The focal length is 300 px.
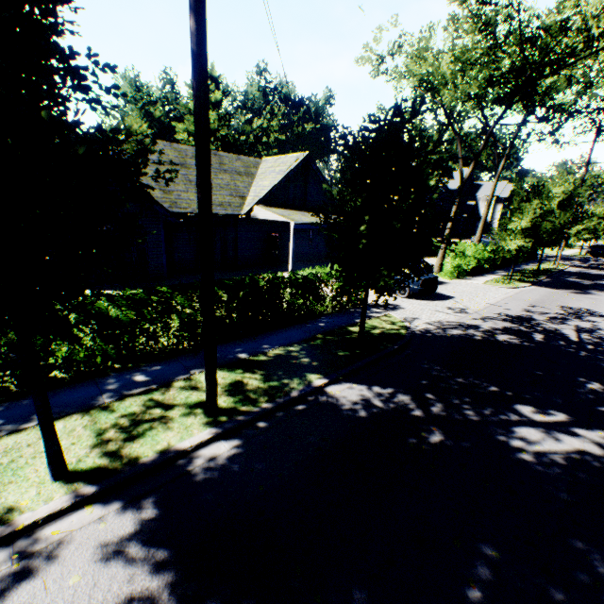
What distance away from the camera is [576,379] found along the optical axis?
8.08m

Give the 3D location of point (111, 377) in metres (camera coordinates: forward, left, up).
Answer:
(6.82, 4.29, -1.72)

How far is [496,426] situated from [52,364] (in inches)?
357

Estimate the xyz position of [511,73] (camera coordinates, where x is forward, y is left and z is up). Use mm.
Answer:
(15102, -10453, 11444)

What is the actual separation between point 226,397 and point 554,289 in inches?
879

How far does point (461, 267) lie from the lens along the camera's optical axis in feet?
67.3

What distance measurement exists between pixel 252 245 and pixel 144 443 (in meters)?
16.8

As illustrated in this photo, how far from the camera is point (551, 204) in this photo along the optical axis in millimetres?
23688

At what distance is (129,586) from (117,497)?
1.25 meters

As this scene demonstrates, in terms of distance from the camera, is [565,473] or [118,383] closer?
[565,473]

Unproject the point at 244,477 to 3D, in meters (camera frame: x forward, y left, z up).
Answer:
(4.64, 0.88, -2.69)

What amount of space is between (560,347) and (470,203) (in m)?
46.9

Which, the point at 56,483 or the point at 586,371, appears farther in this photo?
the point at 586,371

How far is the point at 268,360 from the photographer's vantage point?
26.1 feet

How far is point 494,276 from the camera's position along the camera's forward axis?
21922 mm

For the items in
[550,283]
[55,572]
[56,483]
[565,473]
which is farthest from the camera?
[550,283]

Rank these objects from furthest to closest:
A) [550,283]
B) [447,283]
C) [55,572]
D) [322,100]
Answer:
[322,100] → [550,283] → [447,283] → [55,572]

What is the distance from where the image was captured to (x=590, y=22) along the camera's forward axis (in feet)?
42.1

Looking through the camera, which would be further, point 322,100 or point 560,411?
point 322,100

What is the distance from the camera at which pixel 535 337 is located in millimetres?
10930

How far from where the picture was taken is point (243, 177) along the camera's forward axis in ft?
71.9

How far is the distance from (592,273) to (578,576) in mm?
33241

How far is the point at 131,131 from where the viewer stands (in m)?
4.23
